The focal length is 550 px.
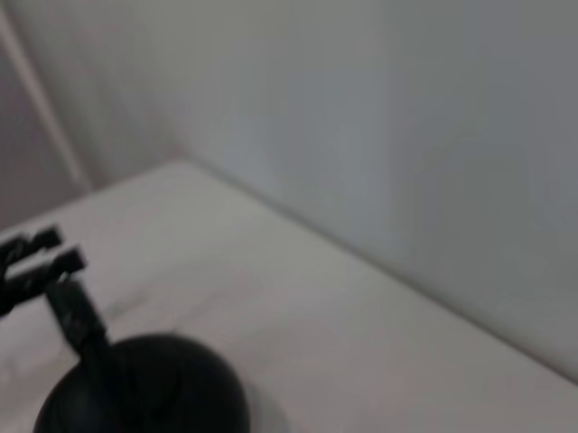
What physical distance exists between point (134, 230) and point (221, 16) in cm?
28.9

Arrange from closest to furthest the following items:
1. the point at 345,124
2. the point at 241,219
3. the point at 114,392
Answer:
the point at 114,392 < the point at 345,124 < the point at 241,219

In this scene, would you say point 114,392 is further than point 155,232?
No

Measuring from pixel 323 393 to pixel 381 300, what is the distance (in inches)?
4.31

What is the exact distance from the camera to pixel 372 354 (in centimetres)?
43.5

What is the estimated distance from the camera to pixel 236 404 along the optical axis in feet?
1.199

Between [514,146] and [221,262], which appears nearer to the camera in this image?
[514,146]

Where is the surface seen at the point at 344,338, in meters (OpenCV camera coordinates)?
(0.041, 0.101, 0.455)

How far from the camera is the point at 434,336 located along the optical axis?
0.438 m

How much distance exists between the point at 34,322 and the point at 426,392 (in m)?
0.400

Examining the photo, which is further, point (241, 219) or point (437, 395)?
point (241, 219)

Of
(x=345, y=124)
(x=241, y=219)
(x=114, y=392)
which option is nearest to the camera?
(x=114, y=392)

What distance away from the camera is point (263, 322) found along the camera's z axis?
19.39 inches

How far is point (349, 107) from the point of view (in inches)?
18.08

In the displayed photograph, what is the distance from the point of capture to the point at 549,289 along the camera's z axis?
0.382 meters

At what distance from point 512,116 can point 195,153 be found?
515 millimetres

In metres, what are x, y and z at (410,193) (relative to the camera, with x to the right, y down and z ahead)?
(0.095, -0.020, 0.449)

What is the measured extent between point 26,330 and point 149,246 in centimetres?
15.6

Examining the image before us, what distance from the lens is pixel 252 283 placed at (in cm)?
54.4

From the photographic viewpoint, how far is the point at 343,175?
51.4 centimetres

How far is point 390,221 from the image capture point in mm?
489

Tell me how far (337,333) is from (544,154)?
0.218 meters

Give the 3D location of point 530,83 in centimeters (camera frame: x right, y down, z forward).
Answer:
(13.7, -7.9, 32.2)
